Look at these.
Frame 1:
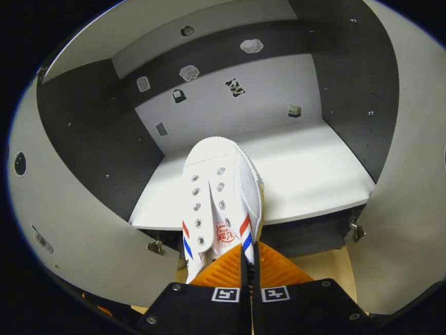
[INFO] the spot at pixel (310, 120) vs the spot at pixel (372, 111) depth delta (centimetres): 24
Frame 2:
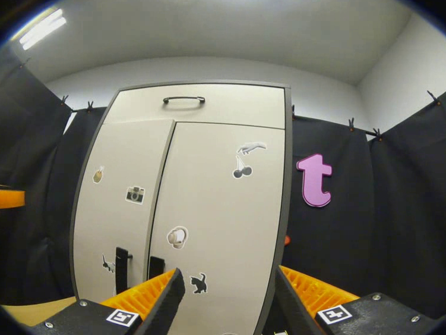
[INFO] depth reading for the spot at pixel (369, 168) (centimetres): 71
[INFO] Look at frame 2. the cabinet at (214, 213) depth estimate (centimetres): 35
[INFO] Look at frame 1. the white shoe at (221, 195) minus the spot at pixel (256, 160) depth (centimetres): -19
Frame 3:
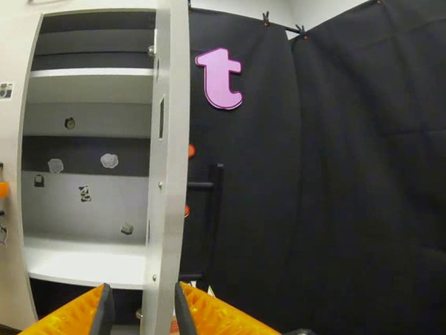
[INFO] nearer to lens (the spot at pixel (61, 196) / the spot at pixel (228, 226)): spot at pixel (61, 196)
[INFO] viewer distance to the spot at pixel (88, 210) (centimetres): 45
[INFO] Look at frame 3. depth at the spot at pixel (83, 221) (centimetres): 45
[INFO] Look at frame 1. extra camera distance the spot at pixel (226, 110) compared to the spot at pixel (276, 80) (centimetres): 7
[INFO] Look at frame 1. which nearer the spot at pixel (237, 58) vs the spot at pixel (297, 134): spot at pixel (237, 58)
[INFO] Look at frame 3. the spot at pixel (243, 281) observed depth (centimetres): 55
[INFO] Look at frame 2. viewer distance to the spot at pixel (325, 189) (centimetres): 71
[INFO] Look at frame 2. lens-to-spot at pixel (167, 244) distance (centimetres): 34
